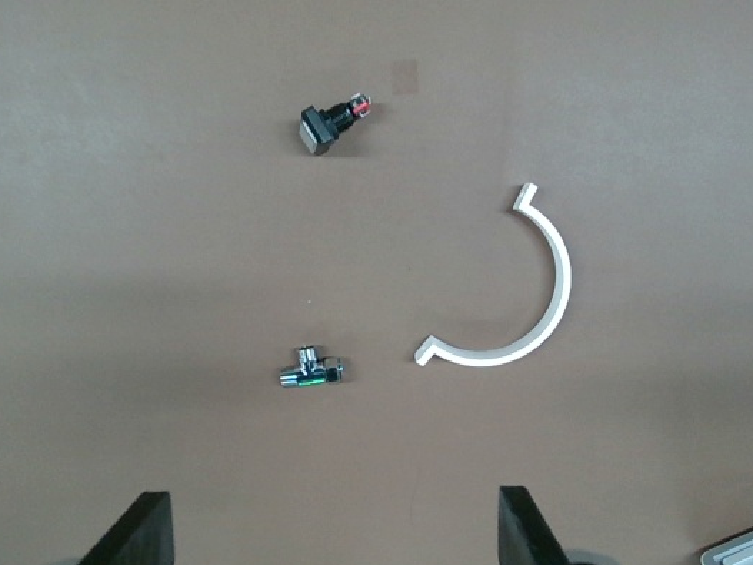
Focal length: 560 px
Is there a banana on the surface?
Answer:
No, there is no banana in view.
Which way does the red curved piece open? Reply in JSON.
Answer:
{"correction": "the curved piece is white, not red", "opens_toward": "upper left"}
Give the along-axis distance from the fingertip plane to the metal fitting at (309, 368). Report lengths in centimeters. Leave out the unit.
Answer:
35.8
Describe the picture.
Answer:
A plain brownish surface holds a white C-shaped piece, a shiny metal T-shaped fitting and a small black part with a red tip, with two dark gripper fingers at the bottom edge.
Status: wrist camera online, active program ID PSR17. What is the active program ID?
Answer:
It is PSR17.
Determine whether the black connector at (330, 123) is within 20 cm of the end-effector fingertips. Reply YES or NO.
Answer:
NO
